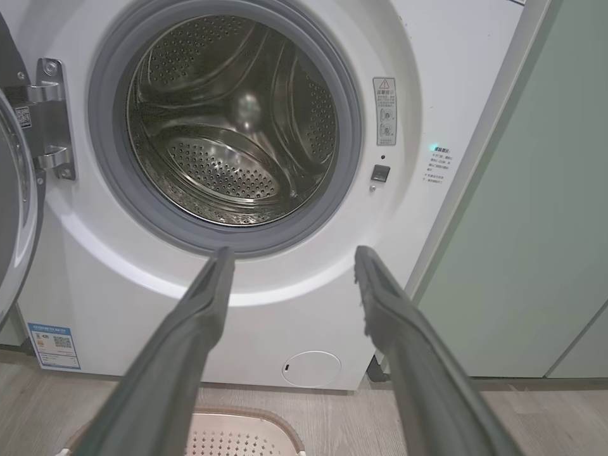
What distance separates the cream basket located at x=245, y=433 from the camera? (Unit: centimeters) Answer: 46.1 centimeters.
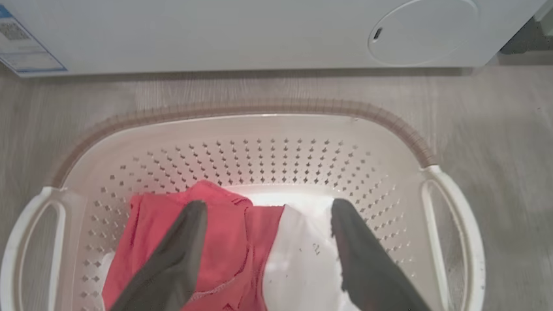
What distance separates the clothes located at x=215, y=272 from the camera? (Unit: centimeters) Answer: 27.6 centimeters.
